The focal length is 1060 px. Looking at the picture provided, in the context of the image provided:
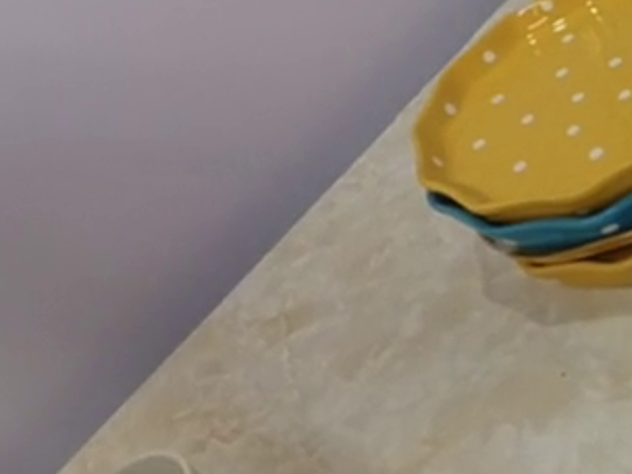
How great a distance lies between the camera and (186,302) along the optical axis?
0.79 metres

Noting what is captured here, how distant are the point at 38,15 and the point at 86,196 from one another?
13.3 cm

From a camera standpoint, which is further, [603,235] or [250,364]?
[250,364]

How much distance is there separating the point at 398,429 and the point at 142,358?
1.007 feet

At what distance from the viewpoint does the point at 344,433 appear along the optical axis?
554 mm

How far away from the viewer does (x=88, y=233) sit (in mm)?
749

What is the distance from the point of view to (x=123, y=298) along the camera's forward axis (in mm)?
770

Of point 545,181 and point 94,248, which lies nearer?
point 545,181

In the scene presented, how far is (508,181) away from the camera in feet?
1.69

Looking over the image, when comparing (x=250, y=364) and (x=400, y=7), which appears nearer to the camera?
(x=250, y=364)

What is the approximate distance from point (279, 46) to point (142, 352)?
253 mm

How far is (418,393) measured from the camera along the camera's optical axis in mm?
538

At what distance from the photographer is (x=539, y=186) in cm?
49.6

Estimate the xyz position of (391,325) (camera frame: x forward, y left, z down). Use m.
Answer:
(0.599, -0.043, 0.050)

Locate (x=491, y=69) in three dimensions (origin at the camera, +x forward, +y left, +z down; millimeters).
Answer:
(596, -100, -94)

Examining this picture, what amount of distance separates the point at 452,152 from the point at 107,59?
0.962 feet

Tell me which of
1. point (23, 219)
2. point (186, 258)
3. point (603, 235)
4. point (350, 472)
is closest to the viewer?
point (603, 235)

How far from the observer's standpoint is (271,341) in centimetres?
66.8

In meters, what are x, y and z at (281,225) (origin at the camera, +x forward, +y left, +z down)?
(0.822, 0.027, -0.009)

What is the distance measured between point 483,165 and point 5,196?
350mm

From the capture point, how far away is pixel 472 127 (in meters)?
0.57

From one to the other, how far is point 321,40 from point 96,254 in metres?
0.24

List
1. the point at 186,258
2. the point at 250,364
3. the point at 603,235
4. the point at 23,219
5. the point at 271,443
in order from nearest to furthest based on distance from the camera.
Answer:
the point at 603,235 → the point at 271,443 → the point at 250,364 → the point at 23,219 → the point at 186,258
